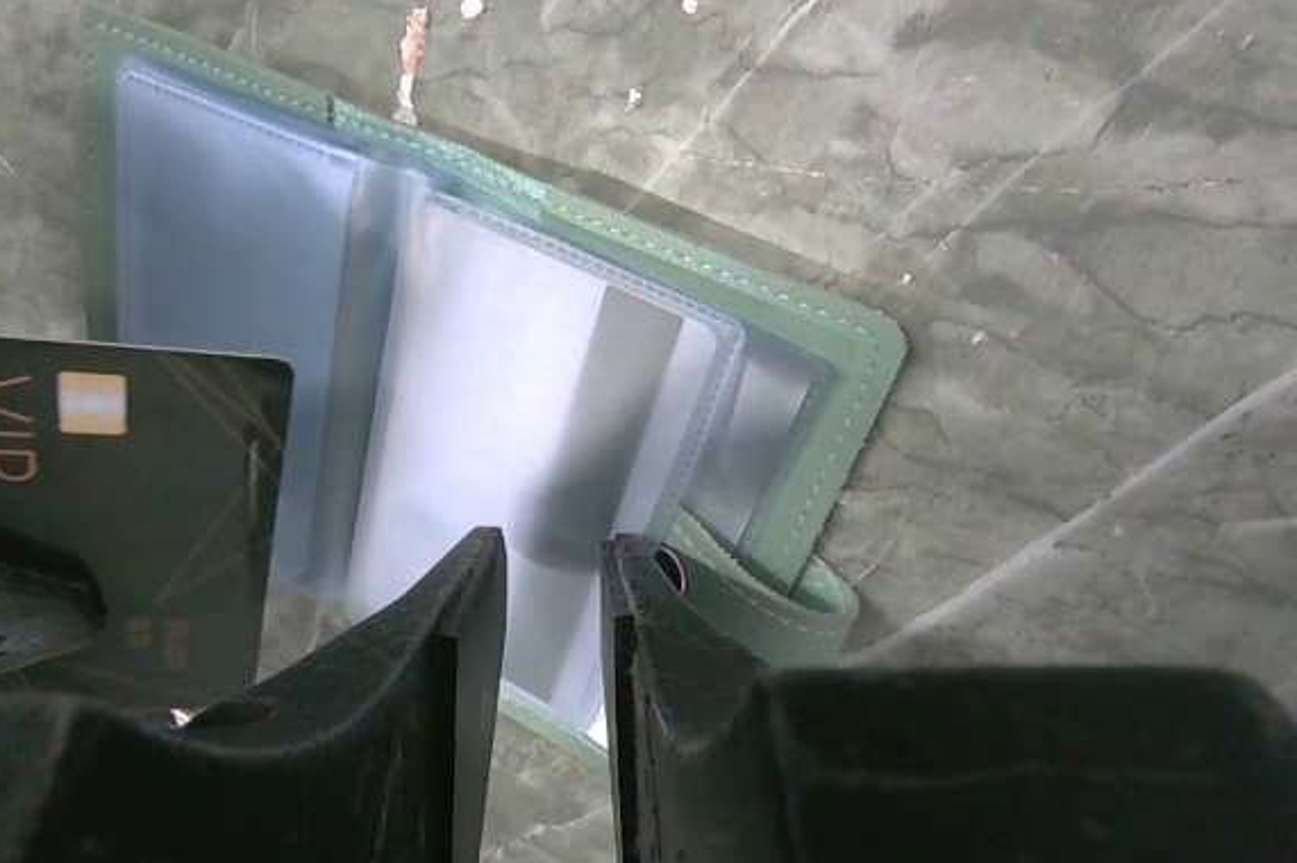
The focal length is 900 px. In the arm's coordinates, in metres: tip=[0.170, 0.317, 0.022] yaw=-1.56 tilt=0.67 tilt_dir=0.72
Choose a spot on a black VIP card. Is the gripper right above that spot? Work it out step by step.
Black VIP card: pixel (123, 459)
Spot straight below the gripper: (586, 527)
Offset right in the image ≈ -0.058 m
Offset up in the image ≈ 0.019 m
Image right, in the arm's axes = (cos(yaw), sin(yaw)) = (cos(-1.56), sin(-1.56)) = (0.011, -1.000)
Image up, in the arm's axes = (-sin(yaw), cos(yaw)) = (1.000, 0.011)
Move = offset right * image right + offset up * image up = -0.058 * (0.011, -1.000) + 0.019 * (1.000, 0.011) = (0.018, 0.058) m
Goal = tip + move = (0.170, 0.317) + (0.018, 0.058) = (0.188, 0.375) m
Distance to move = sqrt(0.018^2 + 0.058^2) = 0.061 m
Lined up (within 0.02 m)? 0.061 >= 0.02, so no
